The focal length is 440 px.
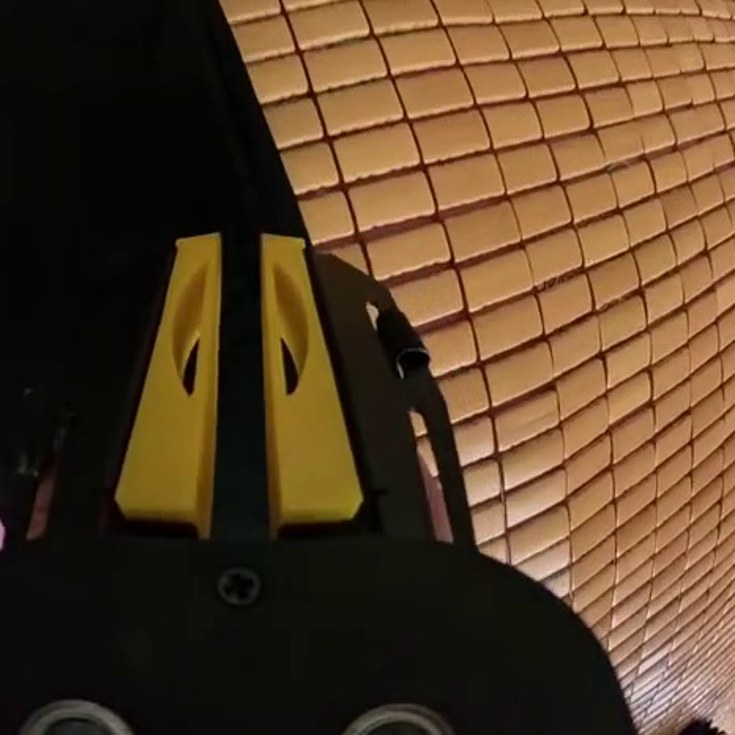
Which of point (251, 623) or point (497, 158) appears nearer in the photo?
point (251, 623)

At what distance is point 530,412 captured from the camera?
27.1 centimetres

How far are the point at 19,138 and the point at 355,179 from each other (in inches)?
7.62

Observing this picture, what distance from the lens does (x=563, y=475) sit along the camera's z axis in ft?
0.938

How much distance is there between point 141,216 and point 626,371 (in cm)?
31.8

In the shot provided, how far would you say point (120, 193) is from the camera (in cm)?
18.9

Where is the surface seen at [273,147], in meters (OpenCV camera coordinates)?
(-0.046, -0.113, 0.208)

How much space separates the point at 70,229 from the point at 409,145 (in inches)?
7.61

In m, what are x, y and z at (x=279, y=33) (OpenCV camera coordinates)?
(-0.041, -0.187, 0.202)

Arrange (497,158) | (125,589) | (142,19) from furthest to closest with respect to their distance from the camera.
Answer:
(497,158) > (142,19) > (125,589)

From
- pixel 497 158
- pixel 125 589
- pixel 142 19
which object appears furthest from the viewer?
pixel 497 158

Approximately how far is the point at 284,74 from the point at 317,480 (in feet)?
0.739

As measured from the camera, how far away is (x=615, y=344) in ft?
0.948

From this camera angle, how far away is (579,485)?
11.53 inches

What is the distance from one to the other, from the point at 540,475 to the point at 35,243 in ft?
1.059

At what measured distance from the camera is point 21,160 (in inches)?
6.69

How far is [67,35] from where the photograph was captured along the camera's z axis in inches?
6.37

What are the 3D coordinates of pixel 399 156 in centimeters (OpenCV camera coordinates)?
(2.2, -11.3, 23.0)

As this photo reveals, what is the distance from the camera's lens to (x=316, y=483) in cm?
7.1

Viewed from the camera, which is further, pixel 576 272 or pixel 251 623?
pixel 576 272

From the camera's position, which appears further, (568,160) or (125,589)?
(568,160)

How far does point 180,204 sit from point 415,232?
0.127 m

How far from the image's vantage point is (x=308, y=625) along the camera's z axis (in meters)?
0.051
